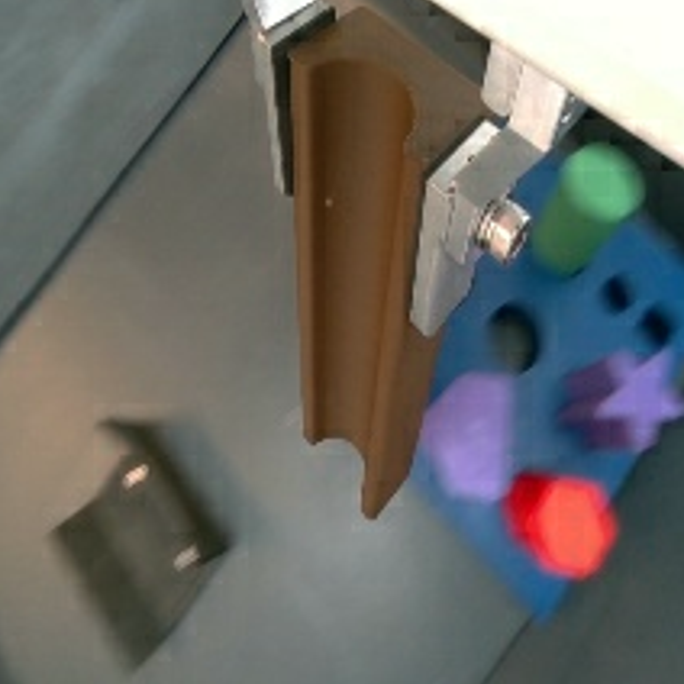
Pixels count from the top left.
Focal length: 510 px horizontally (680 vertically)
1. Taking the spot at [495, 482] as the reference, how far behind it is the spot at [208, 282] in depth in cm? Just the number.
20.3
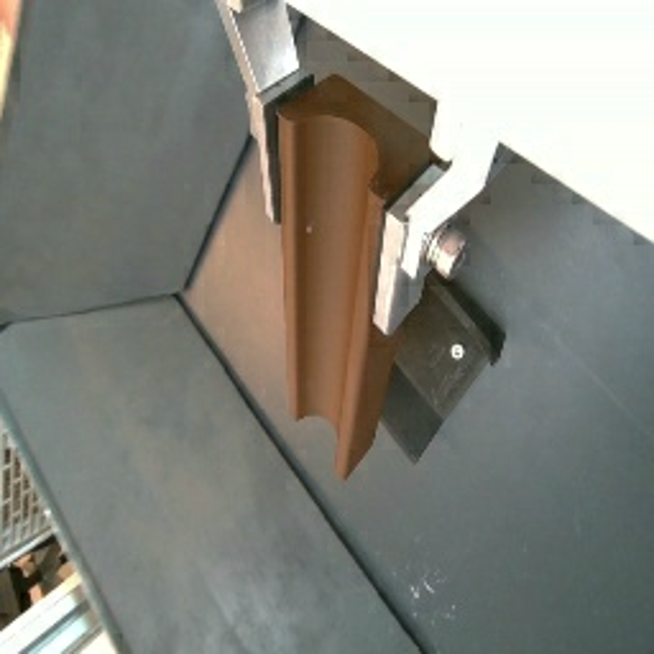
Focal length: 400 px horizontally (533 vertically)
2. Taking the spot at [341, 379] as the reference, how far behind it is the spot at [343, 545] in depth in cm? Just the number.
21.4
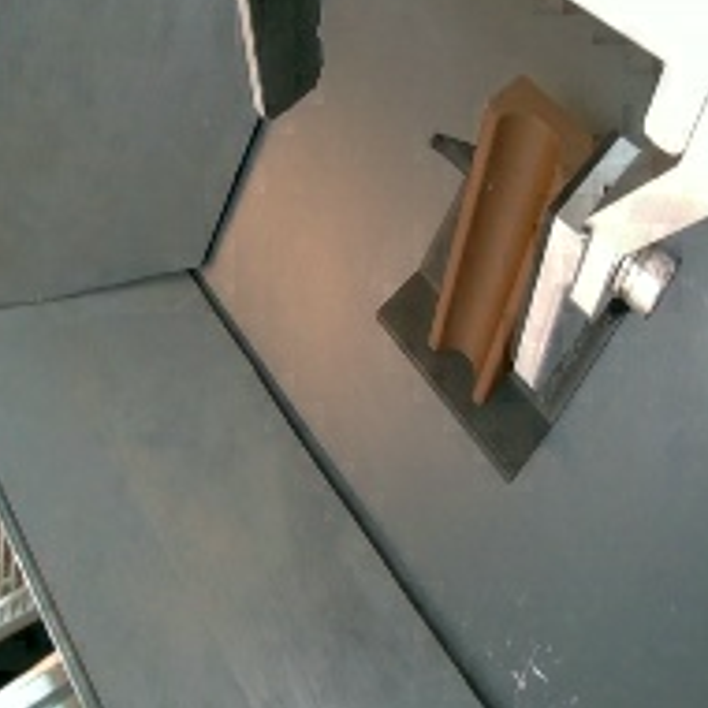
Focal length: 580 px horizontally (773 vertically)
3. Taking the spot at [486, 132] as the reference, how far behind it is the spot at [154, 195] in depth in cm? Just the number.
23.3
